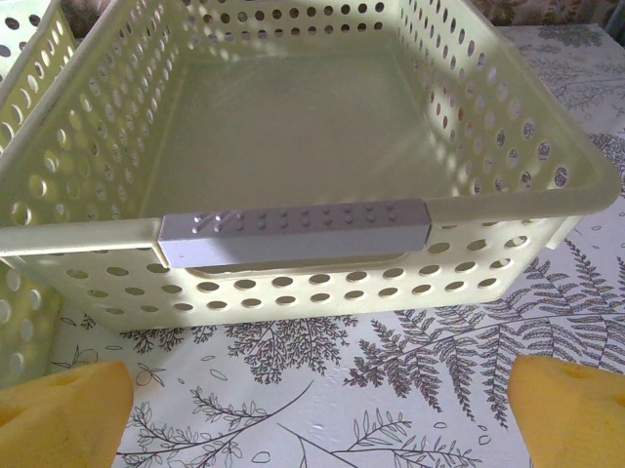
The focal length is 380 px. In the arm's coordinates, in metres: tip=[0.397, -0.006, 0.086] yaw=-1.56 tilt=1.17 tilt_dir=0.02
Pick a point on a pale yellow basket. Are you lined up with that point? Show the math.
Pale yellow basket: pixel (294, 293)
Spot straight below the gripper: (325, 449)
Offset right in the picture ~ -0.010 m
Offset up in the picture ~ 0.051 m
Picture right, in the arm's axes = (cos(yaw), sin(yaw)) = (cos(-1.56), sin(-1.56)) = (0.011, -1.000)
Picture up, in the arm's axes = (-sin(yaw), cos(yaw)) = (1.000, 0.011)
Move = offset right * picture right + offset up * picture up = -0.010 * (0.011, -1.000) + 0.051 * (1.000, 0.011) = (0.051, 0.011) m
New position = tip + move = (0.397, -0.006) + (0.051, 0.011) = (0.448, 0.005) m
Length of the move = sqrt(0.051**2 + 0.011**2) = 0.052 m
Lined up (within 0.02 m)? 0.052 >= 0.02, so no
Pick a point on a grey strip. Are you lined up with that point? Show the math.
Grey strip: pixel (294, 235)
Spot straight below the gripper: (325, 449)
Offset right in the picture ~ -0.006 m
Offset up in the picture ~ 0.036 m
Picture right, in the arm's axes = (cos(yaw), sin(yaw)) = (cos(-1.56), sin(-1.56)) = (0.011, -1.000)
Picture up, in the arm's axes = (-sin(yaw), cos(yaw)) = (1.000, 0.011)
Move = offset right * picture right + offset up * picture up = -0.006 * (0.011, -1.000) + 0.036 * (1.000, 0.011) = (0.036, 0.006) m
New position = tip + move = (0.397, -0.006) + (0.036, 0.006) = (0.433, 0.000) m
Length of the move = sqrt(0.036**2 + 0.006**2) = 0.036 m
Lined up (within 0.02 m)? 0.036 >= 0.02, so no
